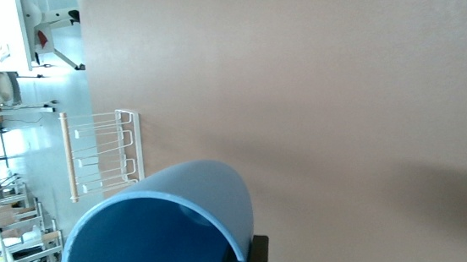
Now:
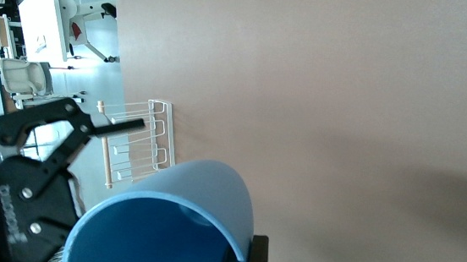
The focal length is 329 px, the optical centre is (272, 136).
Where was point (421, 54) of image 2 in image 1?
[370, 62]
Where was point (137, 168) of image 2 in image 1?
[106, 180]
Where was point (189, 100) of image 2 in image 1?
[155, 109]
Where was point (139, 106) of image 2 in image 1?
[105, 116]
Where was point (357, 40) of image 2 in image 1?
[311, 49]
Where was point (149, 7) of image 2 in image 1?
[112, 16]
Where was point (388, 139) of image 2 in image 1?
[344, 145]
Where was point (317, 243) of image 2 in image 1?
[283, 250]
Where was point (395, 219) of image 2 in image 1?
[354, 223]
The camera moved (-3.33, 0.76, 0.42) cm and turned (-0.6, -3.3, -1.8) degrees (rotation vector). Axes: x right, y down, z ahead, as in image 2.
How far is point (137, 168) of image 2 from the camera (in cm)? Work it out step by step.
In image 1: (106, 180)
Lens distortion: small
Corrected for the turn = (106, 180) rotated by (0.6, 3.3, 1.8) degrees = (128, 171)
Disparity in x = 128 - 137 = -9 px, too small to triangulate
Depth: about 120.3 cm
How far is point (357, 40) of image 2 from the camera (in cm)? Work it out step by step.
In image 1: (311, 49)
Lens distortion: small
Corrected for the turn = (311, 49) rotated by (0.6, 3.3, 1.8) degrees = (333, 46)
Disparity in x = 333 - 357 = -24 px
Pixels from centre = 333 - 272 = 61 px
Depth = (focal length * move right - pixels from centre * move ahead) / disparity = (329 * (-3.33) - 61 * 0.42) / (-24) = (-1095.57 - 25.62) / (-24) = -1121.19 / (-24) = 46.7 cm
